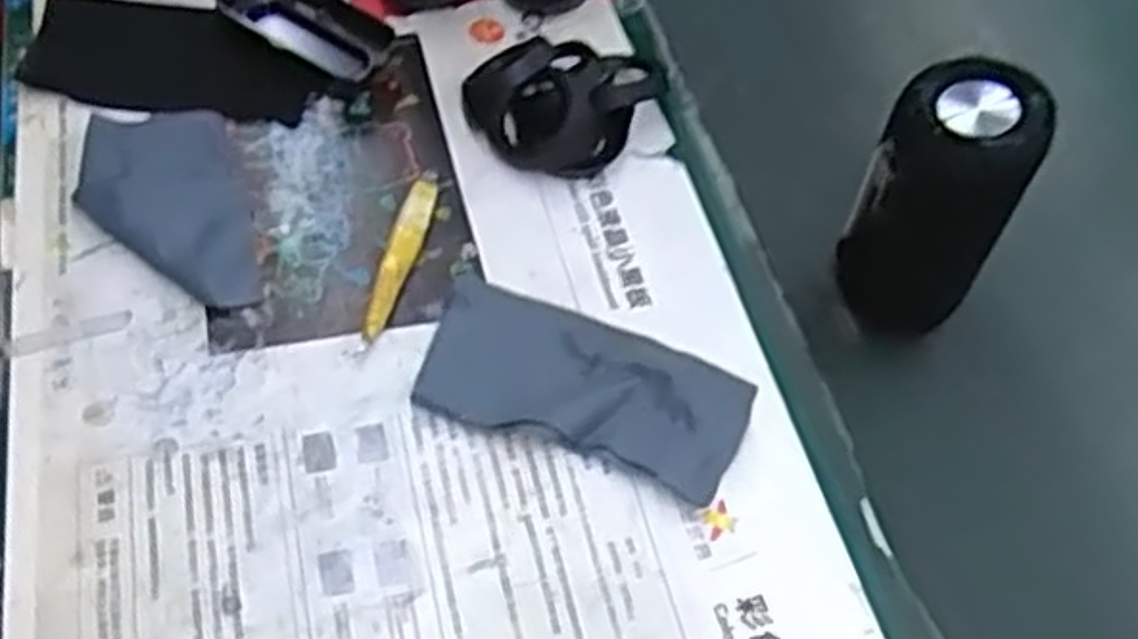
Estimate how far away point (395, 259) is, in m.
0.580
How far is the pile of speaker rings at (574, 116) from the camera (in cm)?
63.1
